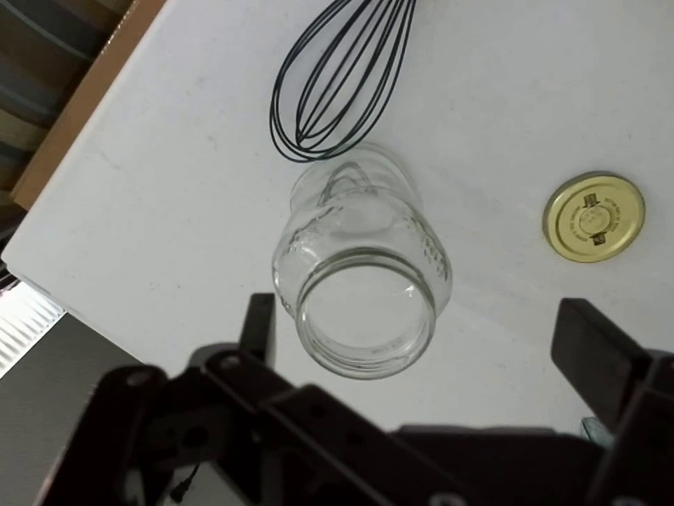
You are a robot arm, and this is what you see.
[request] how wide the gold lid near [595, 218] is in centimetres?
[reply] 6.8 cm
[request] From where this photo was taken, how far away is the gold lid near [595, 218] in centimetres?
[reply] 35.7 cm
